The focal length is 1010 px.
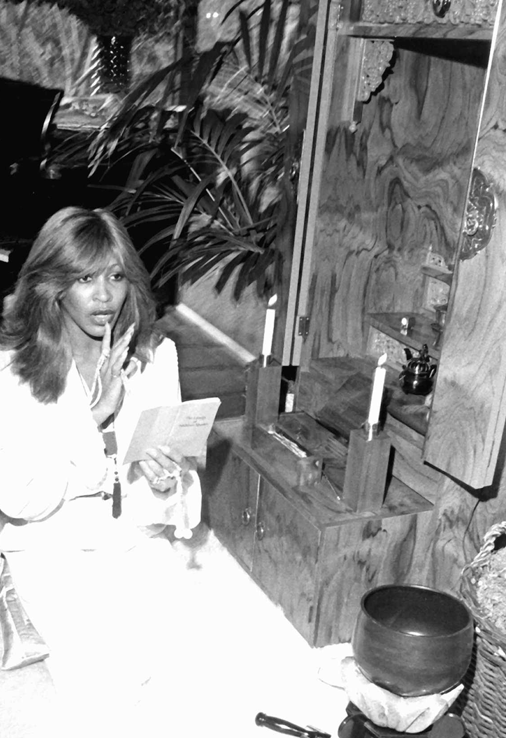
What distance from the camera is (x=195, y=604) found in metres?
2.90

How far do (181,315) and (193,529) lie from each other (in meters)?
2.67

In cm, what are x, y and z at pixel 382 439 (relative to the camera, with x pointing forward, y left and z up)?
(264, -34, -18)

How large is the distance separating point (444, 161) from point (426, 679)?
164 centimetres

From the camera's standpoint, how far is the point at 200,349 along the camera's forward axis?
5098 millimetres

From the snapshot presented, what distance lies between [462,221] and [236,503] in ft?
3.96

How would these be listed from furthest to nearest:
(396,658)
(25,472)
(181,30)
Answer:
(181,30), (25,472), (396,658)

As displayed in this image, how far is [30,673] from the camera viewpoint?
2.55 meters

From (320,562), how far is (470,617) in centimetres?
65

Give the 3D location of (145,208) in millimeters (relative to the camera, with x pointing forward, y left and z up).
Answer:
(4253, 443, 655)

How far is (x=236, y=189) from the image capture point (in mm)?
3655

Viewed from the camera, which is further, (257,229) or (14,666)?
(257,229)

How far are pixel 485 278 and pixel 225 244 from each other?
5.03 feet

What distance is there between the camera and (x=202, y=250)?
3.66 metres

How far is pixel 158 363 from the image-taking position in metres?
2.81

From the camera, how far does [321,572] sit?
2643 mm

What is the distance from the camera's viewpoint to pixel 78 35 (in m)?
4.55

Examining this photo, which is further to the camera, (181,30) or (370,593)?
(181,30)

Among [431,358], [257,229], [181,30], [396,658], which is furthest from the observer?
[181,30]

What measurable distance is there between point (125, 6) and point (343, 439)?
8.16 feet

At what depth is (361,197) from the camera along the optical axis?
3265 millimetres

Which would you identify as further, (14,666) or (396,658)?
(14,666)

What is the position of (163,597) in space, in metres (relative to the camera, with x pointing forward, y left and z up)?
(2.64, 0.24, -0.61)
